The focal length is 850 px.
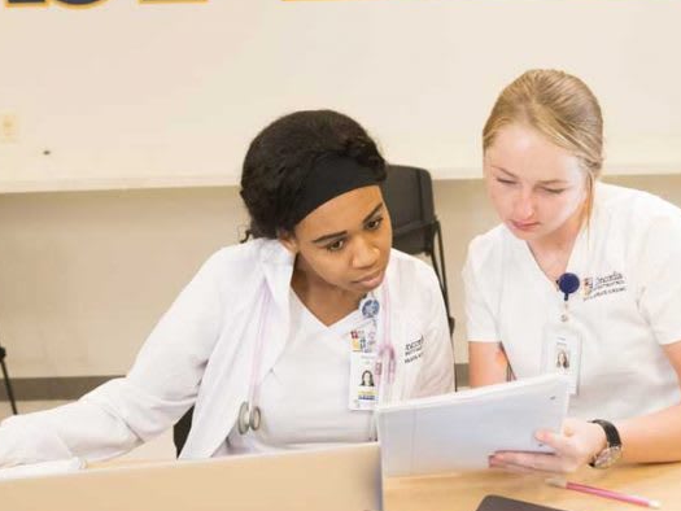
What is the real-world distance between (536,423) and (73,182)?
7.06 feet

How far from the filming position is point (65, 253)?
11.0 feet

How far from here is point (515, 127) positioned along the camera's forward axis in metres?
1.35

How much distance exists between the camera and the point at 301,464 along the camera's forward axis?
0.97 meters

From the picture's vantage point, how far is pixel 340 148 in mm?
1347

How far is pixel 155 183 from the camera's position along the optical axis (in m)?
2.88

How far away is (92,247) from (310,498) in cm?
254

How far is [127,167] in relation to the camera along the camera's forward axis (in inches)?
118

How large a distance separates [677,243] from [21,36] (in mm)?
2585

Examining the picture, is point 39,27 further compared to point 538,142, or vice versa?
point 39,27

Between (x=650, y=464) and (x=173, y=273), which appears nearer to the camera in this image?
(x=650, y=464)

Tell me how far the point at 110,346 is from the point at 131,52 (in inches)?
45.4

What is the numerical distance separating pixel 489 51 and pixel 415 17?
299 mm

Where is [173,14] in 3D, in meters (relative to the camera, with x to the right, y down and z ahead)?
(-0.60, -0.87, 3.10)

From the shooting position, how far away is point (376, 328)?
4.86ft

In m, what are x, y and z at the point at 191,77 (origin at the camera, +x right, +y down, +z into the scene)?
(-0.55, -0.66, 3.17)

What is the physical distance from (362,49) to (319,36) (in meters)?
0.16

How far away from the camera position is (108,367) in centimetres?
352

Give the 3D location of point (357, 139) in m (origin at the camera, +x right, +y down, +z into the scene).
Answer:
(0.03, -0.19, 1.37)

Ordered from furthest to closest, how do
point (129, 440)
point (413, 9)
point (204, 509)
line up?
point (413, 9)
point (129, 440)
point (204, 509)

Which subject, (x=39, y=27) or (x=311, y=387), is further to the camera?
(x=39, y=27)

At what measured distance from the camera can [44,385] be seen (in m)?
3.52

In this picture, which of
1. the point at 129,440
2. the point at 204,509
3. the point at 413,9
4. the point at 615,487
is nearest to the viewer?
the point at 204,509
